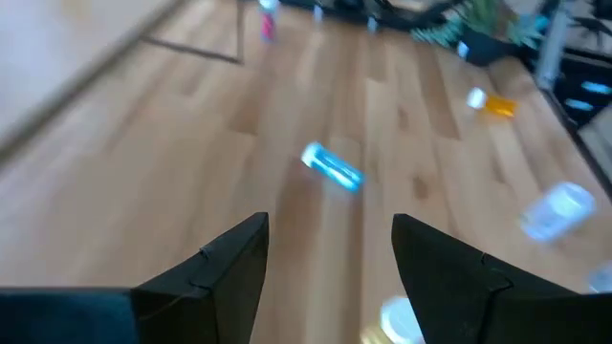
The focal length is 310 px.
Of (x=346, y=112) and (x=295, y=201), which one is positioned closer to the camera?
(x=295, y=201)

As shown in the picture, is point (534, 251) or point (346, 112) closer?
point (534, 251)

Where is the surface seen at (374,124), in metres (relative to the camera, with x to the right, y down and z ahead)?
(0.088, -0.066, 0.410)

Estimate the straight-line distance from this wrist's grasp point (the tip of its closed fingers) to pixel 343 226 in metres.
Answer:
0.19

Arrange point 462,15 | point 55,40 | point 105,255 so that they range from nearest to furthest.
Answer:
1. point 105,255
2. point 55,40
3. point 462,15

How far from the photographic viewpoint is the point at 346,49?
534mm

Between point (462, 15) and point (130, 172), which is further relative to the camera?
point (462, 15)

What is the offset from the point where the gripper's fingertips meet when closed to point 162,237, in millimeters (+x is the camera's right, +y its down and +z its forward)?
(-135, 35, 153)

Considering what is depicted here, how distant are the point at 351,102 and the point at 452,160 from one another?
6.05 inches

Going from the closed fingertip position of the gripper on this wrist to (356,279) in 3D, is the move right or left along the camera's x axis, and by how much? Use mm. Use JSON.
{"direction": "right", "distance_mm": 31}

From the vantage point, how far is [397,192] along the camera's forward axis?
1.113 feet

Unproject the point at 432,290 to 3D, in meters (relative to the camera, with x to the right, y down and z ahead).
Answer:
(0.033, 0.030, 0.080)

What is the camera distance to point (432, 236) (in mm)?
86

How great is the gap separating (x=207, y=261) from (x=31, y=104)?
40.1cm

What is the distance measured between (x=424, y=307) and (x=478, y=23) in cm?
58.3

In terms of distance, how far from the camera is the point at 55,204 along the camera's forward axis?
26.6cm

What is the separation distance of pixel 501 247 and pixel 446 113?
0.22 m

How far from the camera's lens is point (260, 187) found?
31.4 cm

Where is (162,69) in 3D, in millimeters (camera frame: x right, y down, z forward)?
(-197, -142, 415)

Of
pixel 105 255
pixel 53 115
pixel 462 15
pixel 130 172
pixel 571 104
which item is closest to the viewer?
pixel 105 255

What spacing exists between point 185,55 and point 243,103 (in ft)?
0.44

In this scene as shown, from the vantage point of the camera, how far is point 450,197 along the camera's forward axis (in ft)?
1.14

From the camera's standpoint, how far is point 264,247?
0.10 meters

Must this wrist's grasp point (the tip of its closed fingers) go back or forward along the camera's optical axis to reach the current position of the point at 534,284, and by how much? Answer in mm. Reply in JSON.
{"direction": "back", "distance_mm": 48}

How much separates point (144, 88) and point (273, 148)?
185mm

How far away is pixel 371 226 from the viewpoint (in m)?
0.30

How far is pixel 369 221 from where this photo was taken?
12.18 inches
